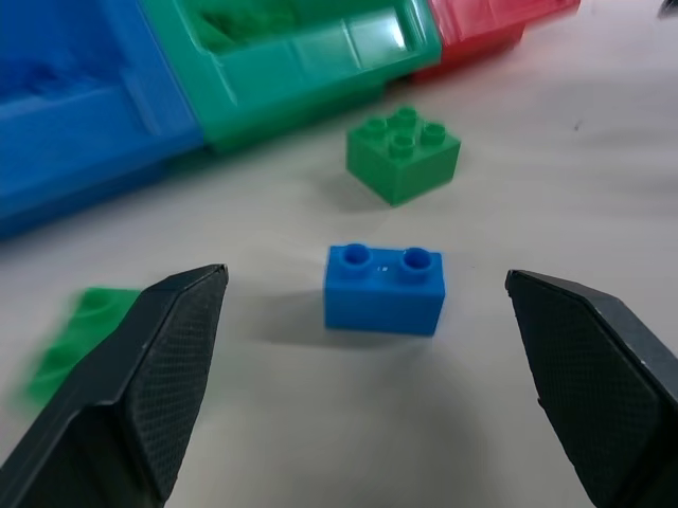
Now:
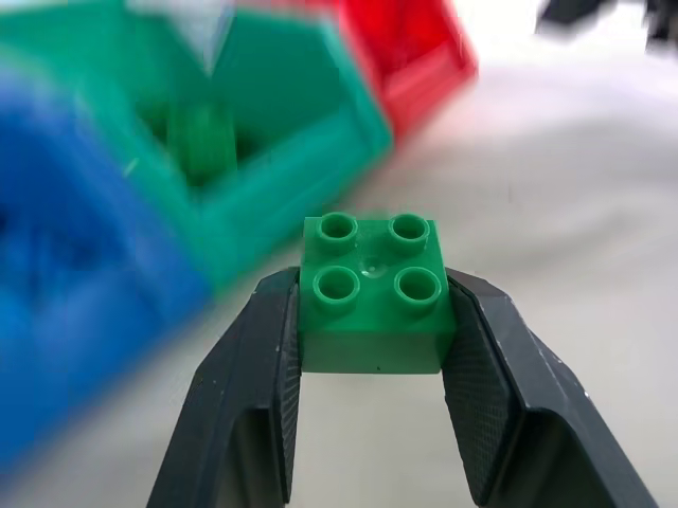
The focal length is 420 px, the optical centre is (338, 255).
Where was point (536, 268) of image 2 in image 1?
[595, 188]
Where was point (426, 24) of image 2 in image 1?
out of view
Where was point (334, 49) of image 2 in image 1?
out of view
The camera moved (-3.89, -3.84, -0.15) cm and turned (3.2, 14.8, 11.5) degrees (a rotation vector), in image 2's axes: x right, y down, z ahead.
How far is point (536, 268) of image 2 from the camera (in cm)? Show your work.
Match in image 1: (595, 188)
Lens distortion: small
With the camera's turn undone = (595, 188) rotated by (-3.2, -14.8, -11.5) degrees = (449, 184)
Disparity in x = 449 − 536 = -87 px
Pixels from centre = 449 − 338 = 111 px
Depth = (focal length × move right − pixels from centre × move ahead) / disparity = (420 × (-3.89) − 111 × (-0.15)) / (-87) = (-1633.8 − (-16.65)) / (-87) = -1617.15 / (-87) = 18.6 cm
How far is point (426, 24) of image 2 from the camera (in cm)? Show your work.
Match in image 1: out of view, so can't triangulate
Depth by eye ≈ 28.3 cm
